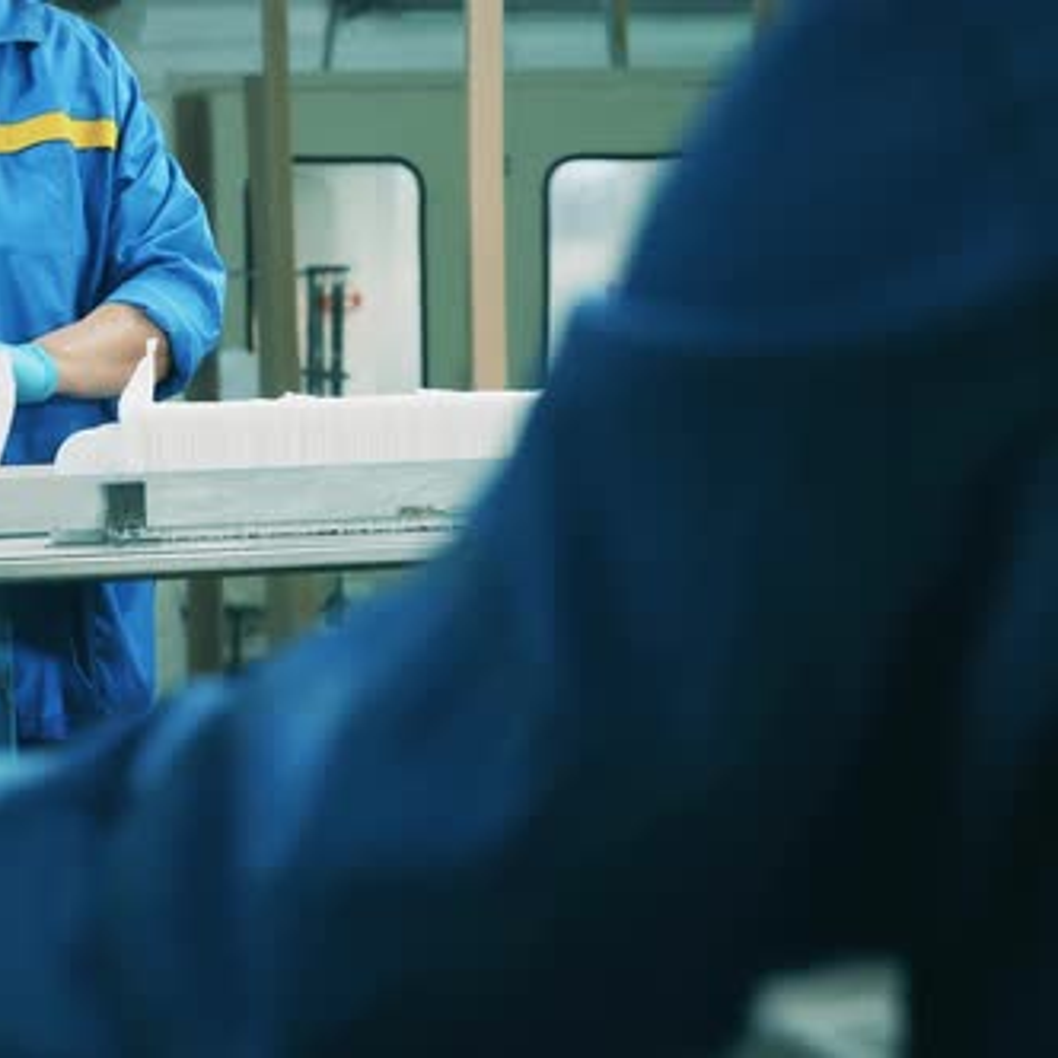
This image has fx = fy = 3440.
Please tell me the depth of the metal machine part at pixel (189, 505) as seen from the camera.
Answer: 3.41m
From this vantage point, how far off is the white tissue bundle at pixel (297, 431)?
Answer: 3.45m
